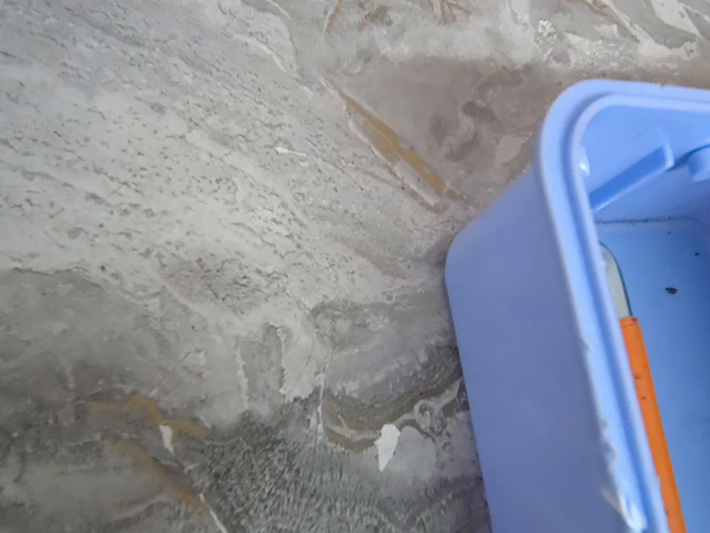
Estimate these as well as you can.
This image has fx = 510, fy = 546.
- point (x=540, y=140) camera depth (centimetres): 11.3
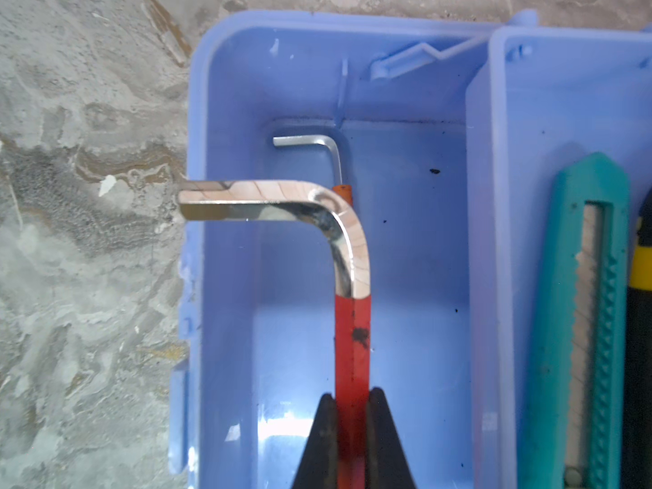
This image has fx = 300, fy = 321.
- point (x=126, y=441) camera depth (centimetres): 17.7
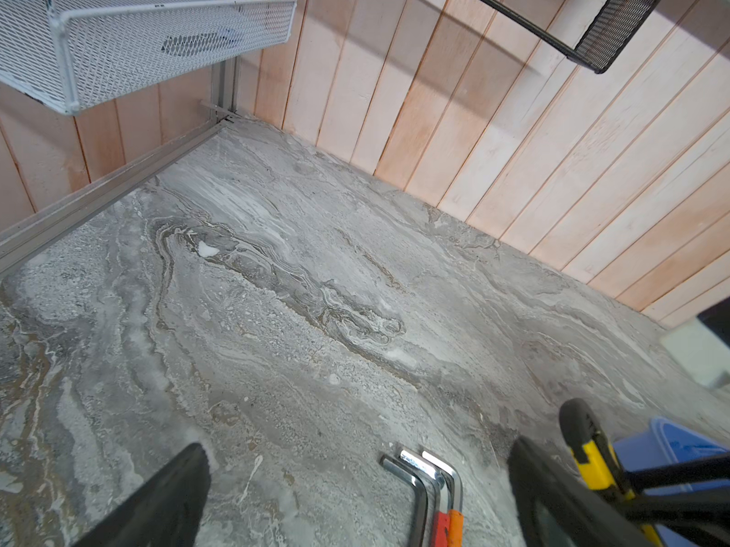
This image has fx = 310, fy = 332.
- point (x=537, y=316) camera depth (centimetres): 47.7
